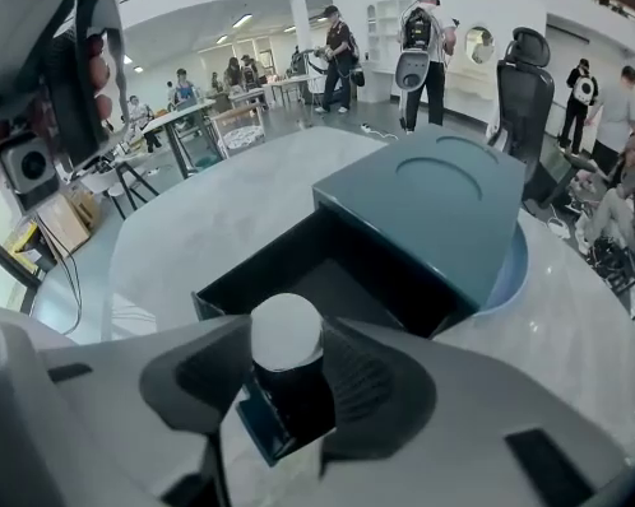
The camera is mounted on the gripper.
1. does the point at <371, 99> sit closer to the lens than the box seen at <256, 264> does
No.
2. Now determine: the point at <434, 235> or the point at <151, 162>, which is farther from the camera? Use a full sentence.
Of the pair the point at <434, 235> and the point at <151, 162>, the one farther out is the point at <151, 162>.
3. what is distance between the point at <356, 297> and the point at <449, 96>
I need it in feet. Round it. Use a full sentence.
From the point at <356, 297> to the point at <449, 96> it is 13 feet.
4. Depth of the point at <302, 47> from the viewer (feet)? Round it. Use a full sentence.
Seen from the camera, the point at <302, 47> lies at a depth of 9 feet.
